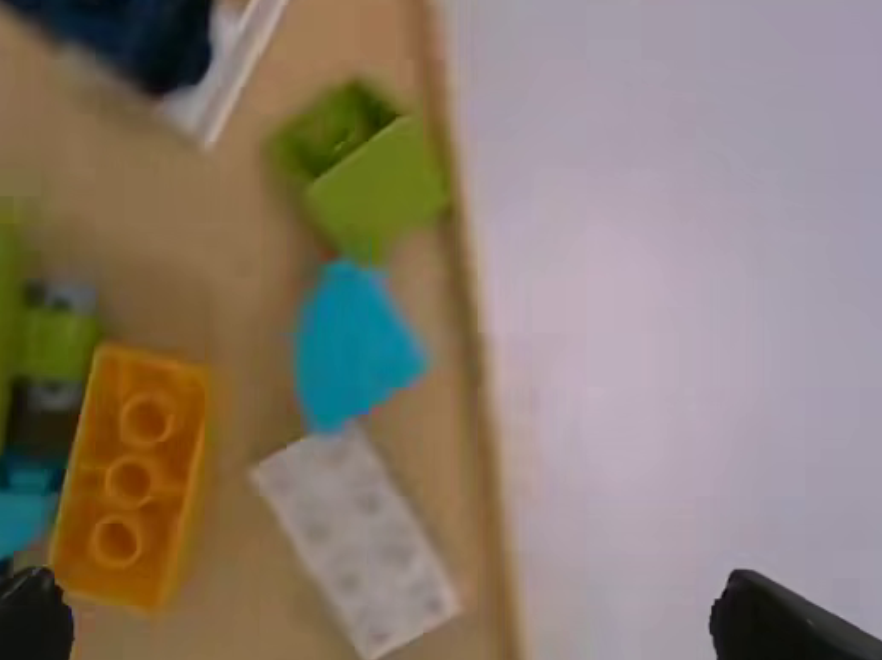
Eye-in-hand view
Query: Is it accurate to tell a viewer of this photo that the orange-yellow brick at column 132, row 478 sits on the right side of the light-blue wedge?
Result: no
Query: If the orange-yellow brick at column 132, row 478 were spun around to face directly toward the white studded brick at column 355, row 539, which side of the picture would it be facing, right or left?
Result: right
